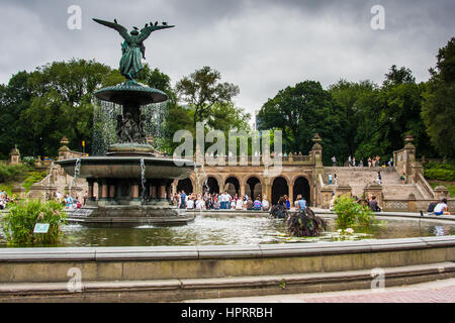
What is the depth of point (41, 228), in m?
7.207
